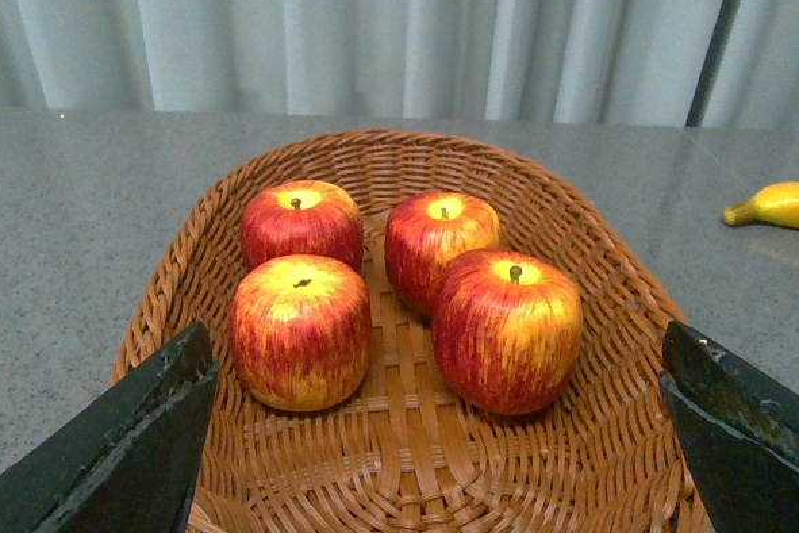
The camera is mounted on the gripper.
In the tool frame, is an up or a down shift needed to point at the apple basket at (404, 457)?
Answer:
down
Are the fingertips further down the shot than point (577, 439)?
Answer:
no
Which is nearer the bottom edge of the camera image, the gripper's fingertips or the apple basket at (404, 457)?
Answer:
the apple basket at (404, 457)
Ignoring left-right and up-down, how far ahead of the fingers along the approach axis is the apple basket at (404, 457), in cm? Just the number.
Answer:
7.4
